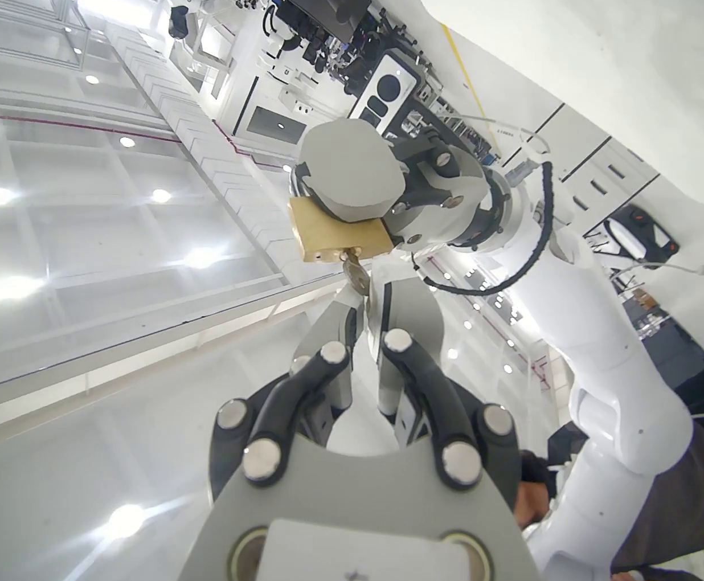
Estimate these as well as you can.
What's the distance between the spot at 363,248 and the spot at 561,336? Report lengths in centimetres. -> About 27.2 cm.
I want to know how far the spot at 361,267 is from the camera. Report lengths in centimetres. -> About 14.2 cm.
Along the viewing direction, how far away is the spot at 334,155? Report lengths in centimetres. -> About 14.0 cm.
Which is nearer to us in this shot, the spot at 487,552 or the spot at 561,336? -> The spot at 487,552.
